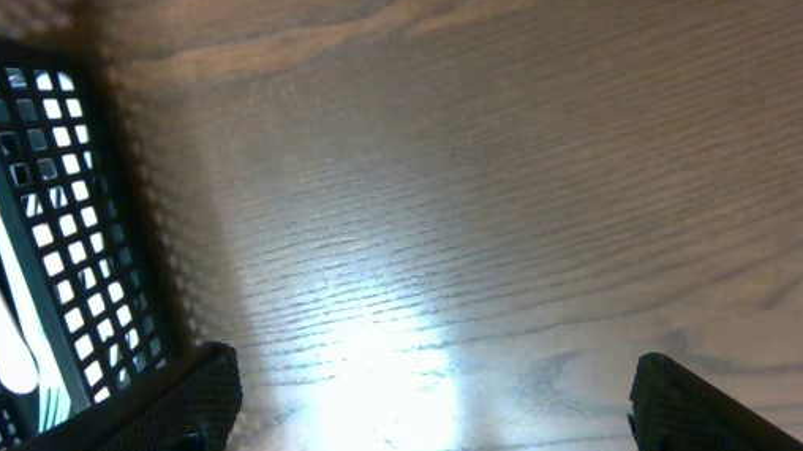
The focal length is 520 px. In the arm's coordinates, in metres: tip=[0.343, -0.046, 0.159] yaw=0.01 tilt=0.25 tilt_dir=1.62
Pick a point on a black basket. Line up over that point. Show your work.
Black basket: pixel (13, 92)
Spot straight below the gripper: (436, 208)
Error right in the image ≈ -0.163 m
Error up in the image ≈ 0.057 m
Image right, in the arm's axes = (cos(yaw), sin(yaw)) = (cos(0.01), sin(0.01)) = (1.000, 0.010)
Image up, in the arm's axes = (-sin(yaw), cos(yaw)) = (-0.010, 1.000)
Move = error right * image right + error up * image up = -0.163 * (1.000, 0.010) + 0.057 * (-0.010, 1.000) = (-0.164, 0.055) m
Goal = tip + move = (0.343, -0.046) + (-0.164, 0.055) = (0.179, 0.009) m
Distance to move = sqrt((-0.164)^2 + 0.055^2) = 0.173 m
Already lined up (within 0.02 m)? 0.173 >= 0.02, so no
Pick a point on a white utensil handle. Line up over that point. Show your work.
White utensil handle: pixel (10, 352)
Spot straight below the gripper: (436, 208)
Error right in the image ≈ -0.230 m
Error up in the image ≈ -0.079 m
Image right, in the arm's axes = (cos(yaw), sin(yaw)) = (cos(0.01), sin(0.01)) = (1.000, 0.010)
Image up, in the arm's axes = (-sin(yaw), cos(yaw)) = (-0.010, 1.000)
Move = error right * image right + error up * image up = -0.230 * (1.000, 0.010) + (-0.079) * (-0.010, 1.000) = (-0.229, -0.081) m
Goal = tip + move = (0.343, -0.046) + (-0.229, -0.081) = (0.114, -0.127) m
Distance to move = sqrt((-0.229)^2 + (-0.081)^2) = 0.243 m
Already lined up (within 0.02 m)? 0.243 >= 0.02, so no
